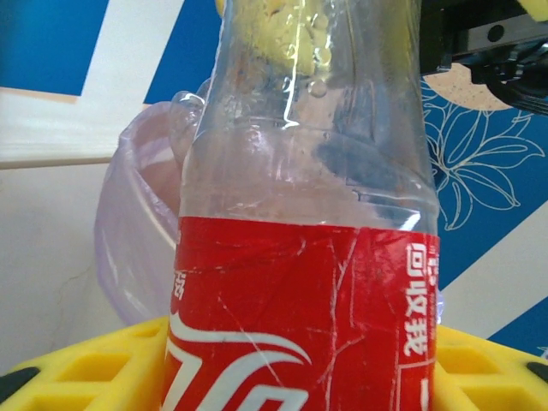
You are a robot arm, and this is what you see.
the pink bag at pixel [128, 223] depth estimate: 18.0 cm
pixel [195, 182] range from camera: 6.7 cm
pixel [130, 270] compared to pixel [62, 116], nearer: Pixel [130, 270]
pixel [96, 299] range from camera: 44.0 cm
